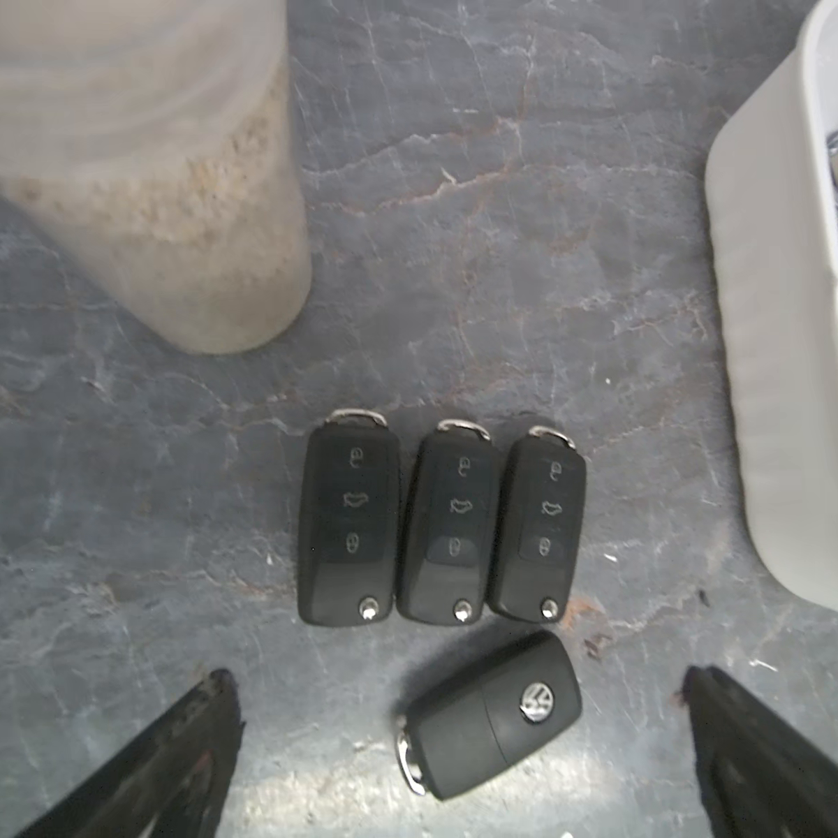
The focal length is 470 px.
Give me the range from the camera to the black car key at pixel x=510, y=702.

Looks like 16.6 centimetres.

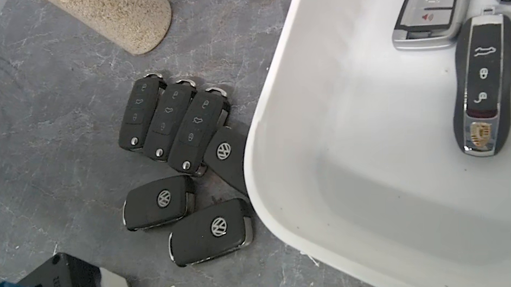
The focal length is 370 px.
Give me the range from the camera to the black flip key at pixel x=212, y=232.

Looks like 25.2 centimetres.

